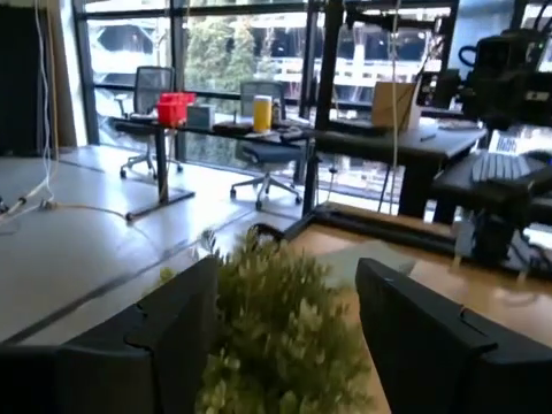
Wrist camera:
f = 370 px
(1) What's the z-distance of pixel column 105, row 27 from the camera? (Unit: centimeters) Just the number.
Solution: 399.8
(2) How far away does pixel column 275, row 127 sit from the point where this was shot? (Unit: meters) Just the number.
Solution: 2.390
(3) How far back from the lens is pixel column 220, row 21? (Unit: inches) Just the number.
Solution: 141.2
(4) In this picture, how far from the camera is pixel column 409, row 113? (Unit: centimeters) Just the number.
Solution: 127.5
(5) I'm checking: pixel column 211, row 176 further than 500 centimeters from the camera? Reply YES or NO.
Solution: NO
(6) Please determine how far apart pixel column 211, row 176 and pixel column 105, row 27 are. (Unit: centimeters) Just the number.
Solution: 208.2
